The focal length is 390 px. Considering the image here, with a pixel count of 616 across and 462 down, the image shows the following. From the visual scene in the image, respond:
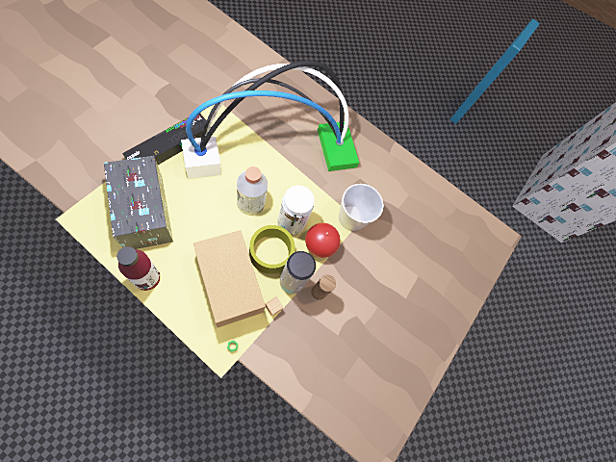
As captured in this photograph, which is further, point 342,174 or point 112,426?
point 112,426

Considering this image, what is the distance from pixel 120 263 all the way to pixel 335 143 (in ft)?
1.750

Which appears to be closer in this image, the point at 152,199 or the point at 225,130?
the point at 152,199

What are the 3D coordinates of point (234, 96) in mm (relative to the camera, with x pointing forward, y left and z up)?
(663, 125, 227)

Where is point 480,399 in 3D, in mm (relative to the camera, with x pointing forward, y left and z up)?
(1696, -749, -732)

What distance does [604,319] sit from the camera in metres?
1.938

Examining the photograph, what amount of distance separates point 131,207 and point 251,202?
0.223 m

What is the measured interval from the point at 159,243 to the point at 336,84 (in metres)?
0.476

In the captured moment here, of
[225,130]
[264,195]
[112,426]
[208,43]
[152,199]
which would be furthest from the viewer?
[112,426]

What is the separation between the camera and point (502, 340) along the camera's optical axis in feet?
5.933

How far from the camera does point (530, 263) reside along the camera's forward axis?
197.6cm

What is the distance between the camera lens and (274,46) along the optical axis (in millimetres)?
2176

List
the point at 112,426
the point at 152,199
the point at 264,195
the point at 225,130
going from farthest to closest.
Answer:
1. the point at 112,426
2. the point at 225,130
3. the point at 264,195
4. the point at 152,199

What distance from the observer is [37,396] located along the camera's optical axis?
1.426m

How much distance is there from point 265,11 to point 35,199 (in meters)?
1.571

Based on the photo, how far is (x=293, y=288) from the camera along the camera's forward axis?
755 millimetres

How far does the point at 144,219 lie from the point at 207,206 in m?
0.152

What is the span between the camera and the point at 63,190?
0.801m

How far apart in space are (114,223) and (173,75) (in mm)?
432

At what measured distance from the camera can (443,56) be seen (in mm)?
2373

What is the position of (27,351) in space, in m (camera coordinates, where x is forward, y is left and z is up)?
(1.469, 1.053, -0.454)

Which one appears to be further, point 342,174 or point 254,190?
point 342,174

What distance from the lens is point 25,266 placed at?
5.152ft
